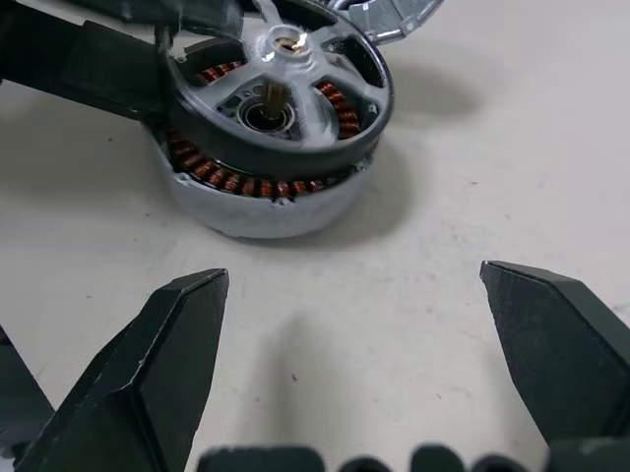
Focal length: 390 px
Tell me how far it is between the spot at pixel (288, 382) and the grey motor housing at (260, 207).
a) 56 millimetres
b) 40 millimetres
a)
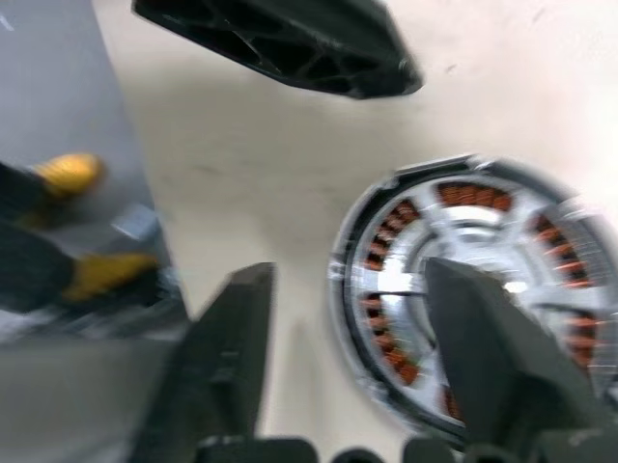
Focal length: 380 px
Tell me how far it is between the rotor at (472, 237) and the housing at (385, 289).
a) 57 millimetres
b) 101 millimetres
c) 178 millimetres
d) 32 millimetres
d)
